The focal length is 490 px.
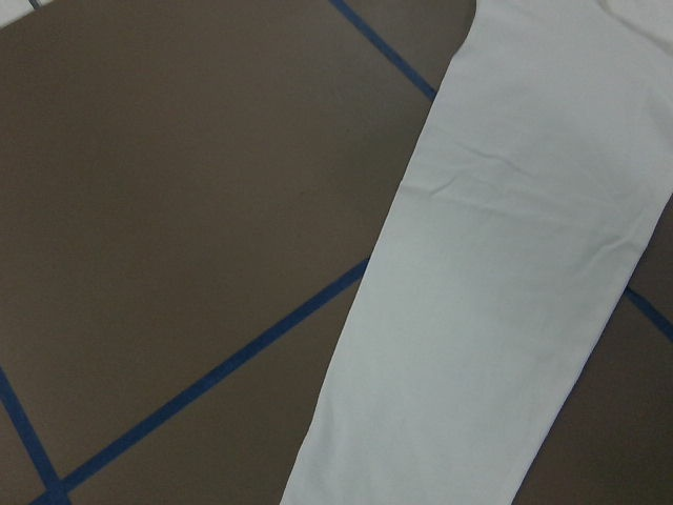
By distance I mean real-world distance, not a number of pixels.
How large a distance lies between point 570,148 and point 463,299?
0.14m

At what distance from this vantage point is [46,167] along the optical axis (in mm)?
368

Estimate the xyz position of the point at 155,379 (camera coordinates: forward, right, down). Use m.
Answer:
(0.317, -0.118, 0.080)

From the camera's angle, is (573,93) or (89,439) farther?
(573,93)

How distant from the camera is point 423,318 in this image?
32.3 cm

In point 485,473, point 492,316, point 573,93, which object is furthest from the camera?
point 573,93

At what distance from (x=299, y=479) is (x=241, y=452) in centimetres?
3.9

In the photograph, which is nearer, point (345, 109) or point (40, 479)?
point (40, 479)

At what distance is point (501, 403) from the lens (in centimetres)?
30.3

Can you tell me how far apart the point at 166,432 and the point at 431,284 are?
0.20 meters

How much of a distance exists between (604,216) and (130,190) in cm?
33.8

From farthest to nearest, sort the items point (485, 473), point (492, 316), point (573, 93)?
point (573, 93)
point (492, 316)
point (485, 473)

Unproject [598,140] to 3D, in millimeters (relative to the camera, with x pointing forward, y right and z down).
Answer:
(356, 191, -84)

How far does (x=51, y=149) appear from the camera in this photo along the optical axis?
0.37 metres

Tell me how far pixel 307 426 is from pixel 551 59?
32.7 cm

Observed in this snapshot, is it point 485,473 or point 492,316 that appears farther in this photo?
point 492,316

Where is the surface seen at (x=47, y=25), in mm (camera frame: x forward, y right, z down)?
(410, -244, -194)

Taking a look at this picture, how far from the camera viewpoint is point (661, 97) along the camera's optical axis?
0.36 m

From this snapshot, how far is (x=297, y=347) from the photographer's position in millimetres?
321

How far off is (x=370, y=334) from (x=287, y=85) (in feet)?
0.67

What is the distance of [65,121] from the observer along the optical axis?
380 mm

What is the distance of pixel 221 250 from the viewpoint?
13.48 inches

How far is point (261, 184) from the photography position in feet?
1.17
